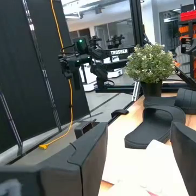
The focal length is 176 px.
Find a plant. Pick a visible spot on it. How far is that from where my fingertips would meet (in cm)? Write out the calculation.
Where the fingertips would meet: at (139, 128), depth ≈ 10.9 cm
Plant: at (151, 65), depth ≈ 59.4 cm
Ahead = object depth − fingertip depth = 59.4 − 10.9 = 48.5 cm
Right of the fingertips ≈ 8.7 cm
Down from the fingertips ≈ -13.3 cm
Straight-line distance = √(ahead² + right² + down²) = √(48.5² + 8.7² + (-13.3)²) = 51.0 cm
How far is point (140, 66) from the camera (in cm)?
61.6
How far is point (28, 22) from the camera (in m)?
2.20
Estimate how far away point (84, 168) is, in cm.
6.2
